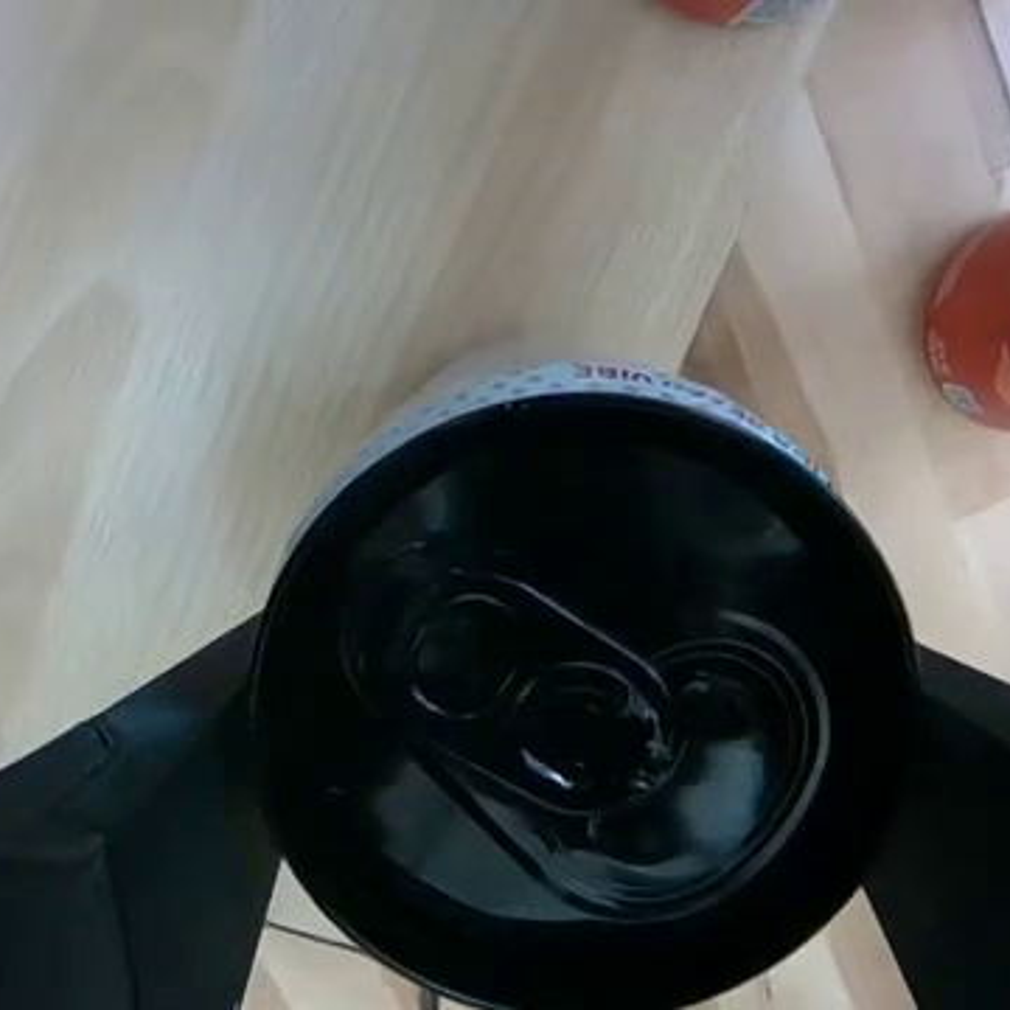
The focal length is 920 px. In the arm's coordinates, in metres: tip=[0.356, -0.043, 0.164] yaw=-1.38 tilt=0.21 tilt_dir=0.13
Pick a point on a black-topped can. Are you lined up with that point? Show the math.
Black-topped can: at (584, 677)
Where the gripper would land: (576, 655)
Gap right in the picture ~ -0.003 m
Gap up in the picture ~ 0.008 m, after correcting for the viewing angle (in raw pixels, the point is below the landing spot)
Picture right, in the arm's axes = (cos(yaw), sin(yaw)) = (cos(-1.38), sin(-1.38)) = (0.190, -0.982)
Picture up, in the arm's axes = (-sin(yaw), cos(yaw)) = (0.982, 0.190)
Move = gap right * picture right + gap up * picture up = -0.003 * (0.190, -0.982) + 0.008 * (0.982, 0.190) = (0.007, 0.004) m
Target = tip + move = (0.356, -0.043) + (0.007, 0.004) = (0.363, -0.039) m
Distance to move = sqrt(0.007**2 + 0.004**2) = 0.008 m
Lined up (within 0.02 m)? 0.008 < 0.02, so yes
